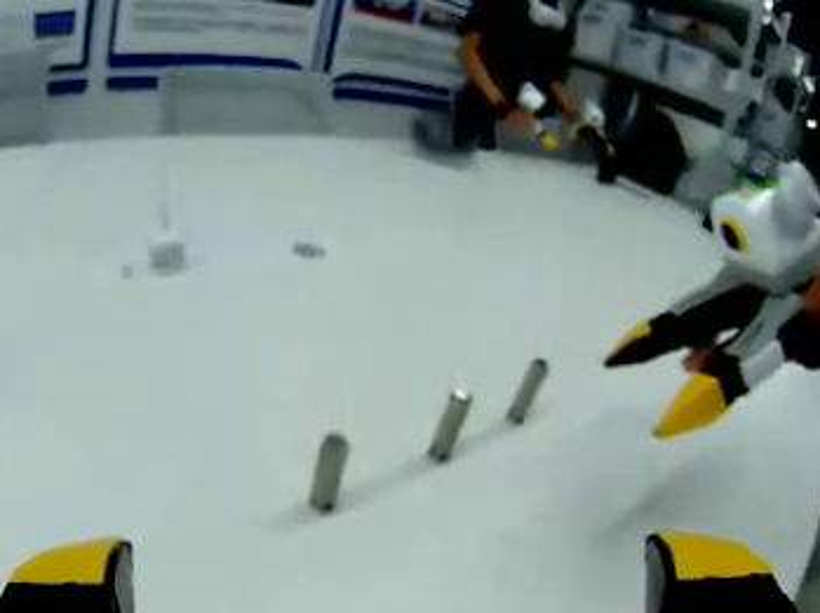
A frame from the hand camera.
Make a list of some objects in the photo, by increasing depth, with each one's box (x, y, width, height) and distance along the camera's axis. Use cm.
1. silver metal cylinder: [310, 432, 40, 80]; 25.2 cm
2. silver metal cylinder: [428, 390, 44, 73]; 30.7 cm
3. silver metal cylinder: [508, 359, 42, 66]; 35.9 cm
4. white chair: [160, 66, 174, 70]; 95.3 cm
5. white storage box: [665, 40, 61, 56]; 195.4 cm
6. white storage box: [613, 28, 52, 52]; 218.0 cm
7. white storage box: [573, 0, 61, 63]; 229.9 cm

